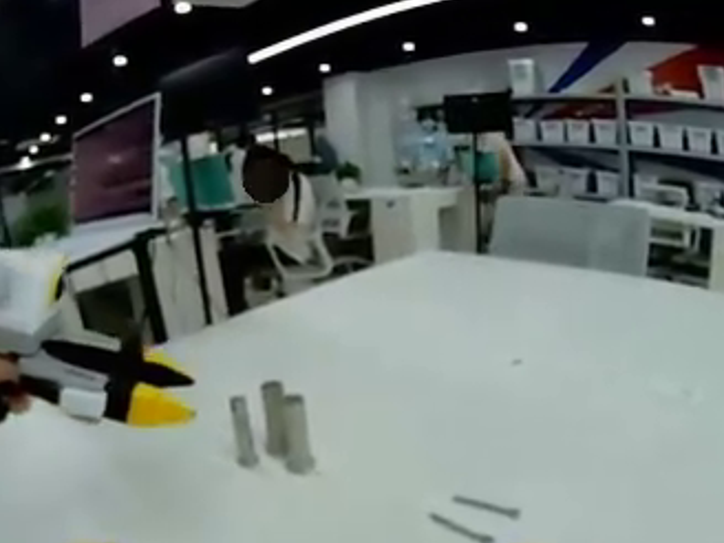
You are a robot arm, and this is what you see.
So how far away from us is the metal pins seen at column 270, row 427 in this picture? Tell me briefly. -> I'd estimate 0.38m.
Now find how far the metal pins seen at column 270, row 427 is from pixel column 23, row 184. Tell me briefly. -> approx 5.36m
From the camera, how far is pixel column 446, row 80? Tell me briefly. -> 5.69m or so.
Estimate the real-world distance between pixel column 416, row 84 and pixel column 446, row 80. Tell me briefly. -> roughly 0.45m
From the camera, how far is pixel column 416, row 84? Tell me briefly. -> Somewhere near 5.95m.
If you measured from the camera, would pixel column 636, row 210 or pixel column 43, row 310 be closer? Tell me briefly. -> The nearer one is pixel column 43, row 310.
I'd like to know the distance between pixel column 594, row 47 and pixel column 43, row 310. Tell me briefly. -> approx 6.01m
